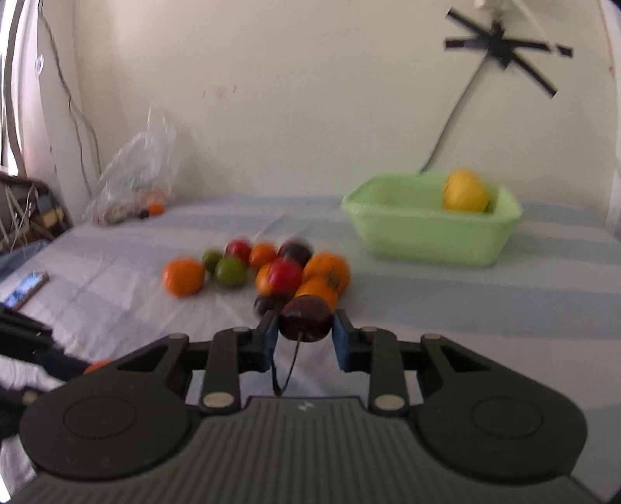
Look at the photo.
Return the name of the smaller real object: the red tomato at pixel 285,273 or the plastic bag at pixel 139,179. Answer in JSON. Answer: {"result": "red tomato"}
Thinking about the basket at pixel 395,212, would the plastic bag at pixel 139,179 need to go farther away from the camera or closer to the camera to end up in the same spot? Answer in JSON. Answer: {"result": "closer"}
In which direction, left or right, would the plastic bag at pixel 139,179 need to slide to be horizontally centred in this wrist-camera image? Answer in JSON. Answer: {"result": "right"}
